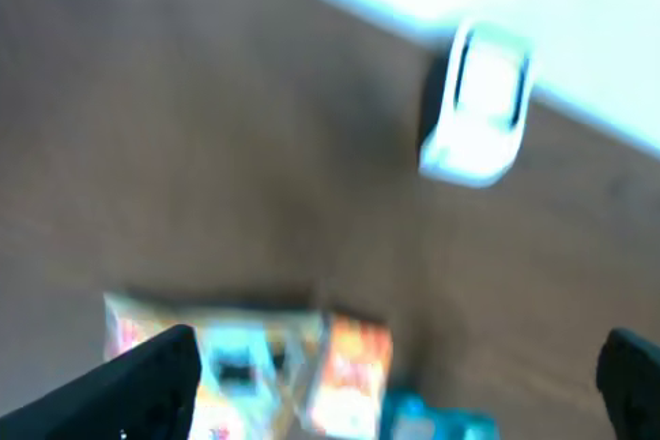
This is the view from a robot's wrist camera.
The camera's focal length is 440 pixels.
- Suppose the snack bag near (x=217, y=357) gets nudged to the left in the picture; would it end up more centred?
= no
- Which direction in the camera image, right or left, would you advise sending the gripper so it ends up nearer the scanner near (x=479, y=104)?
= right
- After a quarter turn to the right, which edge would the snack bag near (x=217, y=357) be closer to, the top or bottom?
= top
